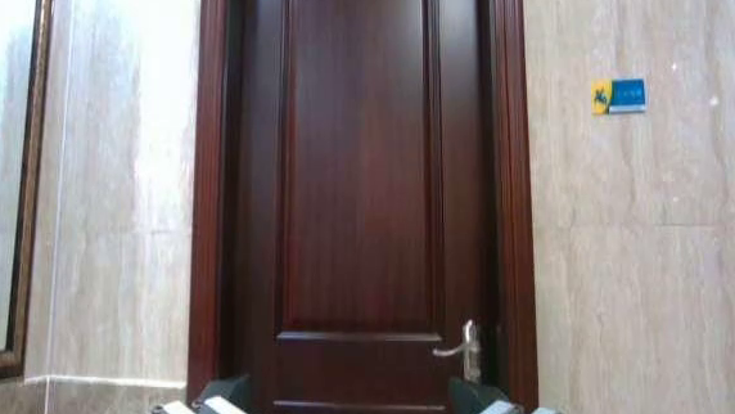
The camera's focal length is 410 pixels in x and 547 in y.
Tip to tip, the small blue-yellow sticker measures about 122 millimeters.
The small blue-yellow sticker appears at a camera distance of 1005 millimeters.
